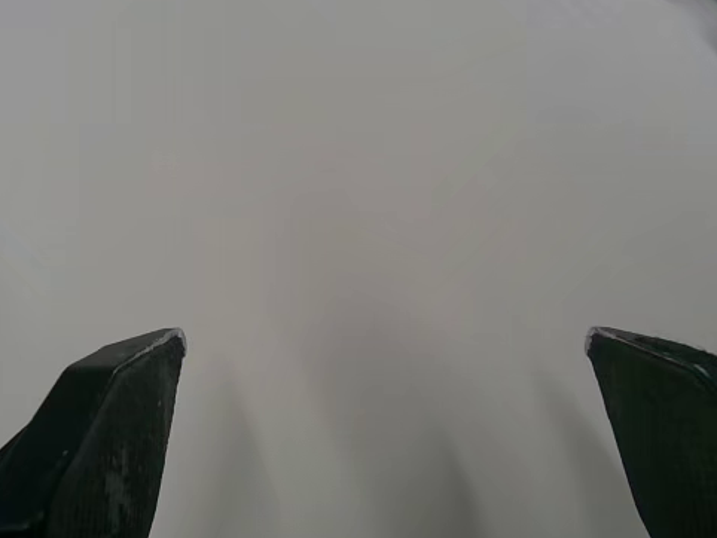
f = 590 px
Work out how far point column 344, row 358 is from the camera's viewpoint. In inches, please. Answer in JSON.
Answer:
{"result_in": 5.3}
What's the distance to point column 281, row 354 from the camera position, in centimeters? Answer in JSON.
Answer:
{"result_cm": 13.5}
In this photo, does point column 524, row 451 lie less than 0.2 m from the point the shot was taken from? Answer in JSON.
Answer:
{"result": true}
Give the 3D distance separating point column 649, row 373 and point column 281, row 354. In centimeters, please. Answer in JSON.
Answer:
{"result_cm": 7.8}
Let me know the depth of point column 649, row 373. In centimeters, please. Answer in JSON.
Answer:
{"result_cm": 8.3}
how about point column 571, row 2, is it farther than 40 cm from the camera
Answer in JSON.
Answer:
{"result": false}
